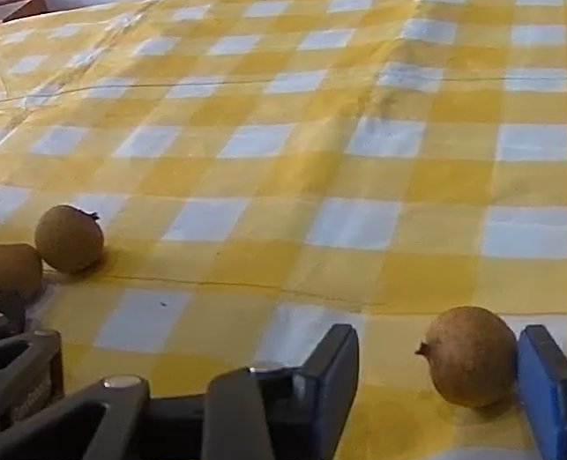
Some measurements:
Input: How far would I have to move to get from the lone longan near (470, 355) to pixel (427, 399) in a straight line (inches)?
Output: 1.2 inches
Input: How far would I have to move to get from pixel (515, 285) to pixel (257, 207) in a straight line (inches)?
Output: 4.3 inches
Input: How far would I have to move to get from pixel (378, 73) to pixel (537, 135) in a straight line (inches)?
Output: 3.9 inches
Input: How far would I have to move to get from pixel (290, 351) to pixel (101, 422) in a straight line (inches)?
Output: 4.8 inches
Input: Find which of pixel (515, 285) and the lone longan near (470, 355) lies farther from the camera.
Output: pixel (515, 285)
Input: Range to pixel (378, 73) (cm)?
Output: 33.3 centimetres
